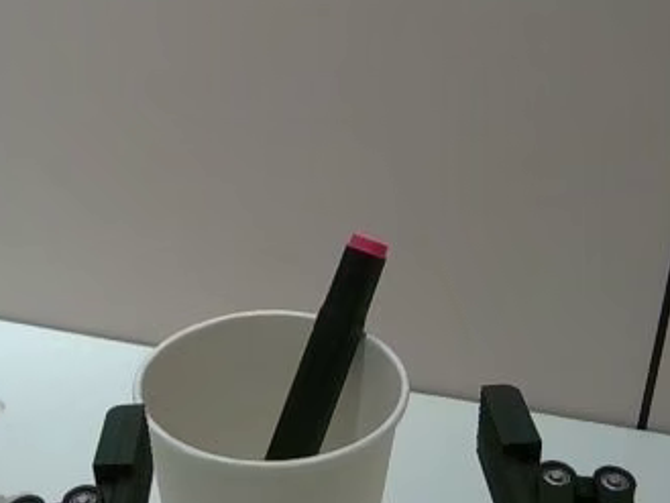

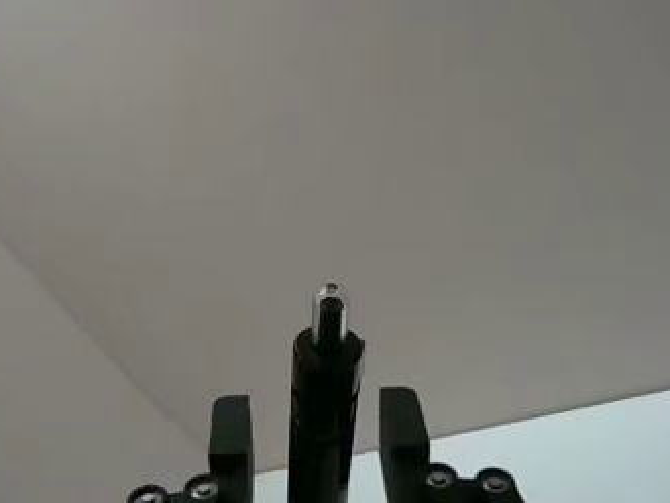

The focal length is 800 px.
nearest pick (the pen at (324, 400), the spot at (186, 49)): the pen at (324, 400)
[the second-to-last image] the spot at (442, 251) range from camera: 41.6 cm
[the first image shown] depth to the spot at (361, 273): 27.9 cm
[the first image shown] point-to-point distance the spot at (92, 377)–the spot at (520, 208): 25.6 cm
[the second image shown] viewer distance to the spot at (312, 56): 47.6 cm
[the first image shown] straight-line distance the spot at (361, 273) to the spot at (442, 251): 14.4 cm
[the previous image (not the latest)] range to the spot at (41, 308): 49.3 cm
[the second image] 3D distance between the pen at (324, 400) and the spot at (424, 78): 32.6 cm
